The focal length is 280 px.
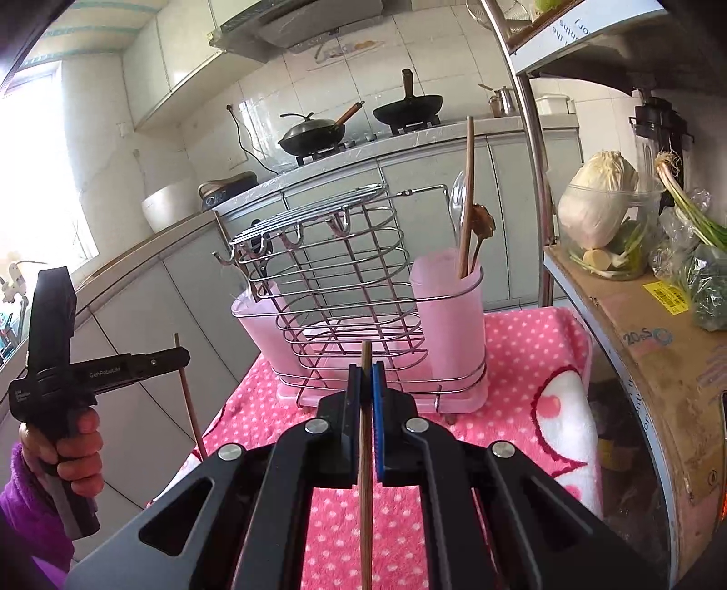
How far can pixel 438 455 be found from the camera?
66 mm

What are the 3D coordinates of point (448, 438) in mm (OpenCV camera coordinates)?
(24, 41, 73)

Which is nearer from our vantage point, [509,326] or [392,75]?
[509,326]

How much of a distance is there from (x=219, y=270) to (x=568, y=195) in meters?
1.277

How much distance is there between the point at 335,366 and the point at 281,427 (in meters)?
0.116

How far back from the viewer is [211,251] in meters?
1.105

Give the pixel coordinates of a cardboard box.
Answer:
[644, 335]

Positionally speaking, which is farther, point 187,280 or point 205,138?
point 205,138

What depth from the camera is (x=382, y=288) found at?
1.183m

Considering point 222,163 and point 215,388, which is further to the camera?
point 222,163

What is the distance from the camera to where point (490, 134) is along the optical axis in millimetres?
767

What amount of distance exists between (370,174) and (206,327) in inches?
35.03

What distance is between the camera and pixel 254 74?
3.899 ft

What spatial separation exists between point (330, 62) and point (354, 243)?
3.631 feet

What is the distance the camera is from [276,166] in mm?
1511

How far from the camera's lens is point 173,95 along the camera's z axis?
96.2cm

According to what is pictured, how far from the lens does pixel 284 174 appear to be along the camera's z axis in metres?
0.976

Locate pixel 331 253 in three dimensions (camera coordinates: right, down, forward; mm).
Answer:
(-138, -193, 1134)
